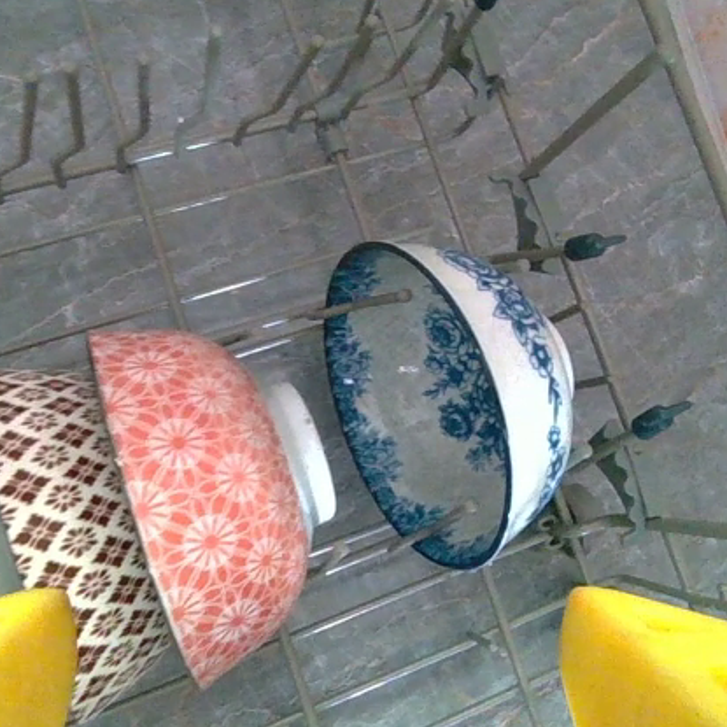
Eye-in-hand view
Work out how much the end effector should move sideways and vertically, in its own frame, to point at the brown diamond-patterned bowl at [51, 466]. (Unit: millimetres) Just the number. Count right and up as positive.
-72, -33
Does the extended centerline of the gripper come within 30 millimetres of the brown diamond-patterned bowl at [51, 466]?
no
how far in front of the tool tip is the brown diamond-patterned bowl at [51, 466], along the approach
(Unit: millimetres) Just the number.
84
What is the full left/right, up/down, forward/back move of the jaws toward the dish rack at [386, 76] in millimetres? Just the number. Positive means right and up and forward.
+36, +51, +322
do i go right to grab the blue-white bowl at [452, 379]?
yes
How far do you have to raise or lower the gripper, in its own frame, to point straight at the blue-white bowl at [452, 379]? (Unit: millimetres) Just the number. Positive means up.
-56
